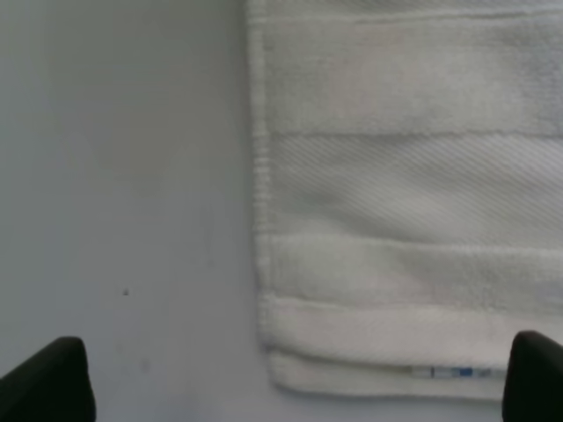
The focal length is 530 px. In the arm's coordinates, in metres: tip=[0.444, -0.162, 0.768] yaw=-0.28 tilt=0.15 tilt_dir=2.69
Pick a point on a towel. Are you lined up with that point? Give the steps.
Towel: at (405, 221)
Where the gripper would land: (315, 273)
Gap right in the image: about 0.024 m
Gap up in the image: about 0.016 m
Image right, in the arm's axes = (cos(yaw), sin(yaw)) = (cos(-0.28), sin(-0.28)) = (0.961, -0.276)
Image up, in the arm's axes = (-sin(yaw), cos(yaw)) = (0.276, 0.961)
Move = gap right * image right + gap up * image up = 0.024 * (0.961, -0.276) + 0.016 * (0.276, 0.961) = (0.027, 0.009) m
Goal = tip + move = (0.444, -0.162) + (0.027, 0.009) = (0.471, -0.153) m
Length of the move = sqrt(0.027^2 + 0.009^2) = 0.028 m
Lined up (within 0.02 m)? 0.028 >= 0.02, so no
